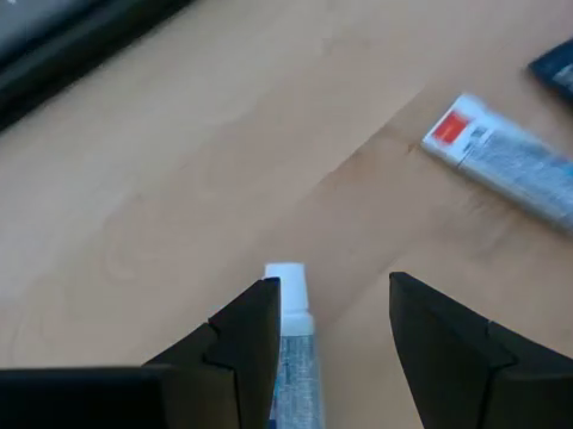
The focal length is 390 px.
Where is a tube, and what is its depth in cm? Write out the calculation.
Position in the image: (475, 138)
Edge pixels: (532, 210), (564, 159)
Span in the image = √((564 − 532)² + (210 − 159)²) = 60 px
Actual span ≈ 2.6 cm
Depth = focal length × actual span / span in the image = 390 × 2.6 / 60 = 16.9 cm
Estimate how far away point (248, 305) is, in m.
0.083
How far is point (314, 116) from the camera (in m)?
0.187
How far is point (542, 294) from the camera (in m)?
0.169
